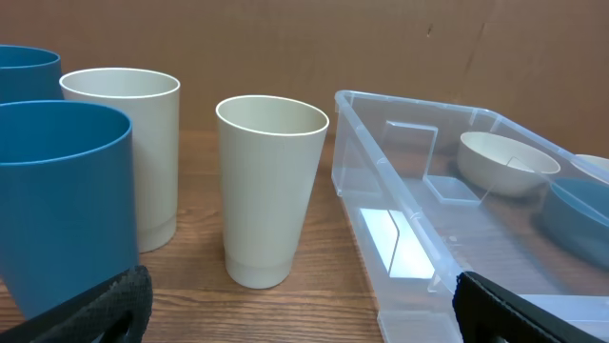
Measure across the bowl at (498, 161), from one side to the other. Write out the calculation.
Real span ≈ 8.4 cm
Edges: (496, 193), (514, 140)
Span in the image = √((514 − 496)² + (193 − 140)²) = 56 px
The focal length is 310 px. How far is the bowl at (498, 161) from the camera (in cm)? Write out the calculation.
Distance from the camera = focal length × real span ÷ span in the image = 310 × 8.4 ÷ 56 = 46.5 cm
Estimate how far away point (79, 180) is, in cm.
16.9
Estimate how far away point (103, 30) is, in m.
0.498
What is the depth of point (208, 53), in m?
0.532
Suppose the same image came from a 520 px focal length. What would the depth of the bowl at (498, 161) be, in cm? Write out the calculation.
Distance from the camera = focal length × real span ÷ span in the image = 520 × 8.4 ÷ 56 = 78.0 cm
